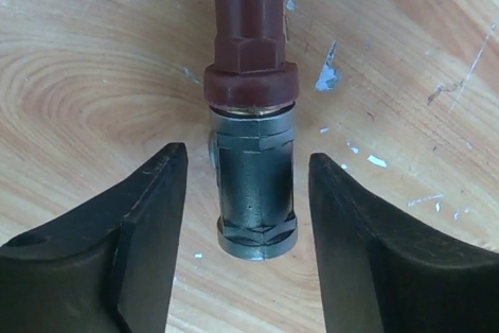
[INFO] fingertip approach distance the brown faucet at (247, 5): 13 mm
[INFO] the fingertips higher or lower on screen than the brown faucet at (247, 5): lower
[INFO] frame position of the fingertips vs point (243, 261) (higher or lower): higher
